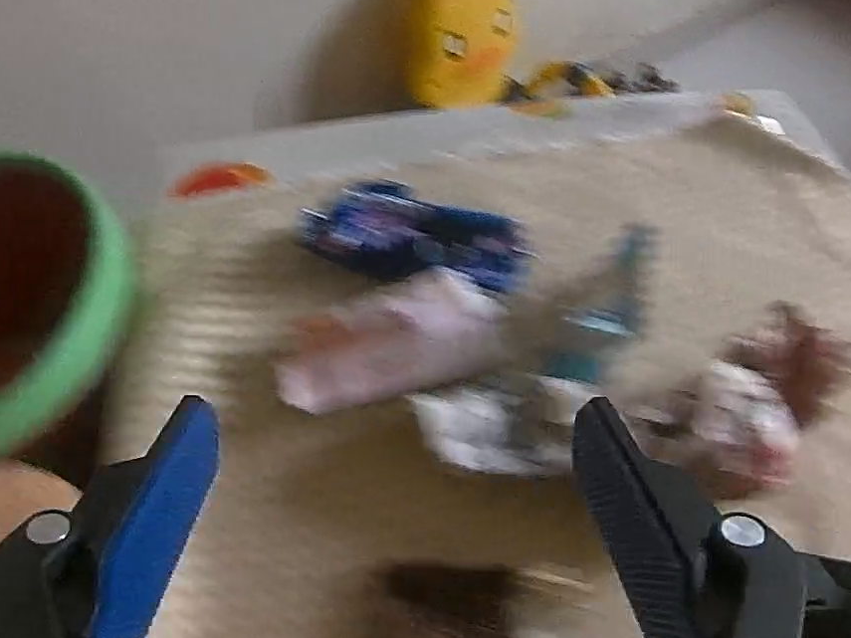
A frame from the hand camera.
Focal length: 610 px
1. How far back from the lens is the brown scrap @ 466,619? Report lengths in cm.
21.8cm
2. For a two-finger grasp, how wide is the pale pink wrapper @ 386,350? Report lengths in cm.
5.2cm
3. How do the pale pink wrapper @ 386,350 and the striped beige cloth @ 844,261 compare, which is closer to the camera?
the pale pink wrapper
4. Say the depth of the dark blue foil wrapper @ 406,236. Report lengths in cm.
32.9cm
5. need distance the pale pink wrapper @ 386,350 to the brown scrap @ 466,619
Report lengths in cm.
12.6cm
